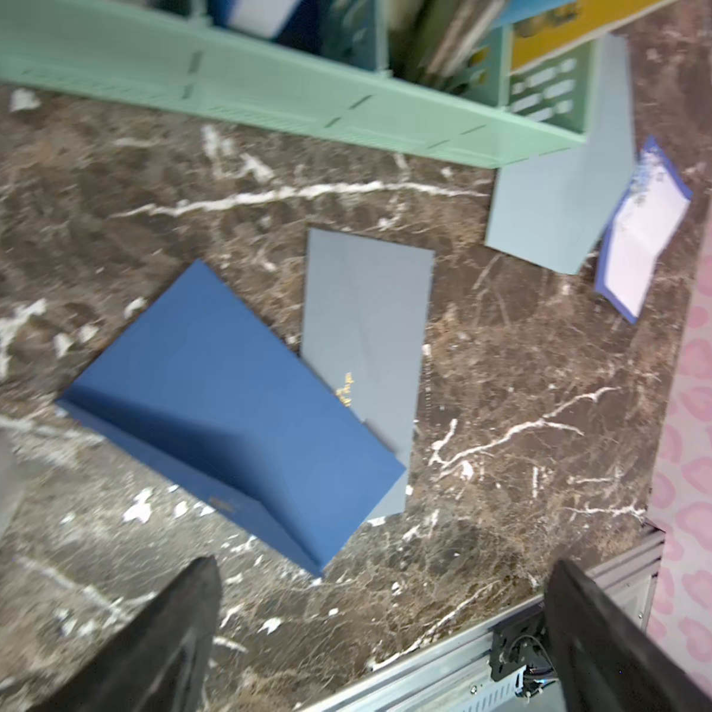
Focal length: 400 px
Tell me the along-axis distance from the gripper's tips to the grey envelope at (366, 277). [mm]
233 mm

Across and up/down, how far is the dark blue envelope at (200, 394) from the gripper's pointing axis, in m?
Left: 0.117 m, down: 0.048 m

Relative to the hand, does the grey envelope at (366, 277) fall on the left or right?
Left

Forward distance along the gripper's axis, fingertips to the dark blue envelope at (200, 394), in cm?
15.5 cm

